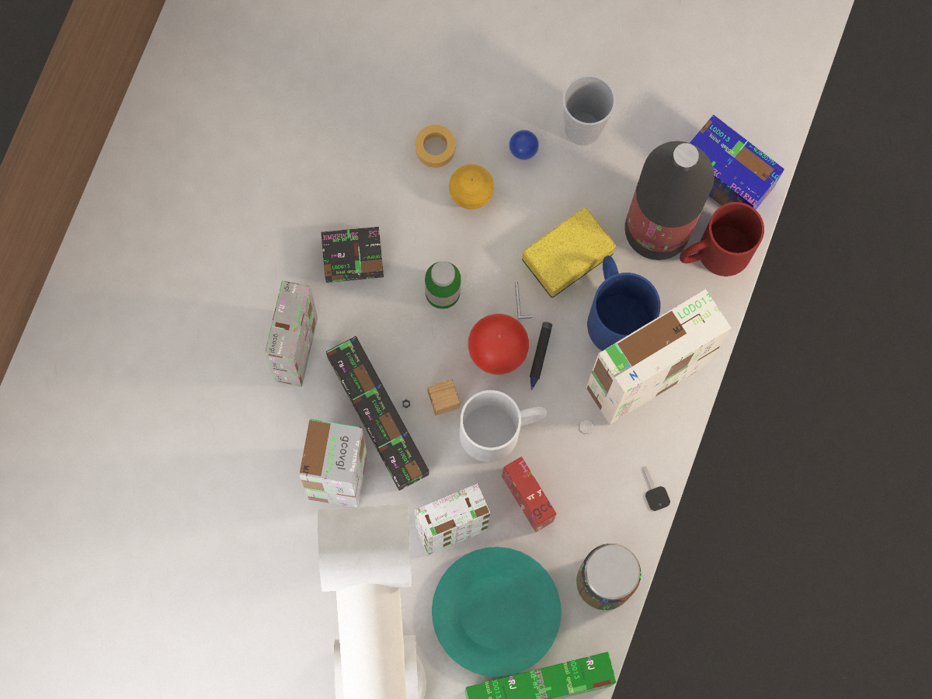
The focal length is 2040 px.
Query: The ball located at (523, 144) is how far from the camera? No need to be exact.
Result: 270 centimeters
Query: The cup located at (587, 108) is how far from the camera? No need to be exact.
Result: 273 centimeters
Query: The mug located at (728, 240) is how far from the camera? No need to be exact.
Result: 271 centimeters
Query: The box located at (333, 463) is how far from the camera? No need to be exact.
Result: 244 centimeters
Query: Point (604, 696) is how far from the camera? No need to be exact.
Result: 258 centimeters
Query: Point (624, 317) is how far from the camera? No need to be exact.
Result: 268 centimeters
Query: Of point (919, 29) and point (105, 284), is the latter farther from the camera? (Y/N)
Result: N
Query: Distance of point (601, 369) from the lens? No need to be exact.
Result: 250 centimeters
